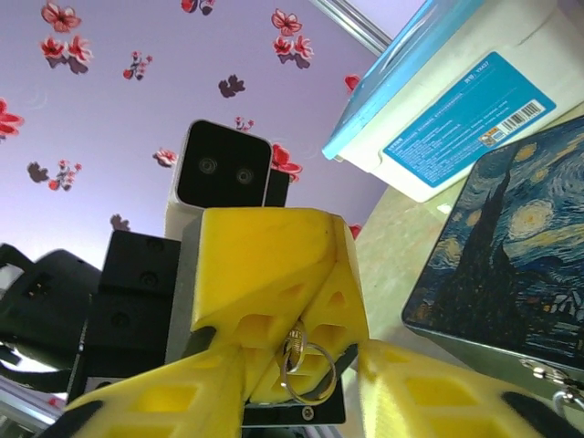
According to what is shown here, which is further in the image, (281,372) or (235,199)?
(235,199)

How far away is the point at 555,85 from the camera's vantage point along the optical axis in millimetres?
376

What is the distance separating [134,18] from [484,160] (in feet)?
2.444

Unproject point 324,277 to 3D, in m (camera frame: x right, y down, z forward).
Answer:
(0.007, 0.013, 0.080)

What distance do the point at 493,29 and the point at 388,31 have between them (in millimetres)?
526

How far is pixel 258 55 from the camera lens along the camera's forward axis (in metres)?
0.790

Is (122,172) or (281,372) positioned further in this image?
(122,172)

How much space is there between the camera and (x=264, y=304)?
8.1 centimetres

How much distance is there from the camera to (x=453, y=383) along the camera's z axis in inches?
2.76

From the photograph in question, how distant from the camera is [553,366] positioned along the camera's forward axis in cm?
16.6

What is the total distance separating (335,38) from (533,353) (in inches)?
32.49

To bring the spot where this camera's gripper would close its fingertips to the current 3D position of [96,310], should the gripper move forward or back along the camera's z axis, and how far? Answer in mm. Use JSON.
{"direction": "forward", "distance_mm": 33}

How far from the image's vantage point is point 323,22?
2.724 ft

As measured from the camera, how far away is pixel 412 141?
480 millimetres

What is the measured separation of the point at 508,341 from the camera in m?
0.190

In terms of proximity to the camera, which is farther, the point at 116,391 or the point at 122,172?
the point at 122,172

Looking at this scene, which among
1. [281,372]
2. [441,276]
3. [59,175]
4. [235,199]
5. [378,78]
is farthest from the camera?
[59,175]

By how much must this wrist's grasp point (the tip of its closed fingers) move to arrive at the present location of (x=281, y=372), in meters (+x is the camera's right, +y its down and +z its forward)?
(-0.005, 0.005, 0.003)

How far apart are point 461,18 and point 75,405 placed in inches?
16.33

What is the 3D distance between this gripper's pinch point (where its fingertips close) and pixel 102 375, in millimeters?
80

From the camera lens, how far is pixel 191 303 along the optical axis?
0.086 meters

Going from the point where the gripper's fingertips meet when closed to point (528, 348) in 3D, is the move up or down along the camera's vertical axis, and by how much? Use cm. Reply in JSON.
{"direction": "down", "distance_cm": 2.9}

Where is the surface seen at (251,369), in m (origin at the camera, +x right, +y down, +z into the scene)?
(-0.012, 0.040, 0.095)

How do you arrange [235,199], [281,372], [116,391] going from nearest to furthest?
[116,391]
[281,372]
[235,199]

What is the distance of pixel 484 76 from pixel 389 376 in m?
0.417

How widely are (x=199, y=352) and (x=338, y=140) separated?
45.0 cm

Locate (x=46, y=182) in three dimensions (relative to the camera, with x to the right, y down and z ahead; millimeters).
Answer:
(-478, -71, 677)
